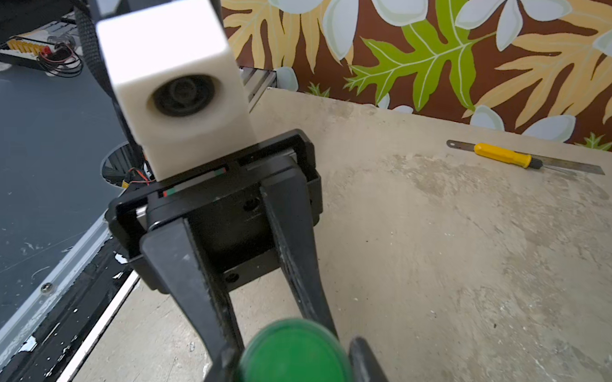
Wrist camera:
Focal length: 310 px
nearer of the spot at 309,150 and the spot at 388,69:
the spot at 309,150
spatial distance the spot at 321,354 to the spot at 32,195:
466 mm
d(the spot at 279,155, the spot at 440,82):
502 mm
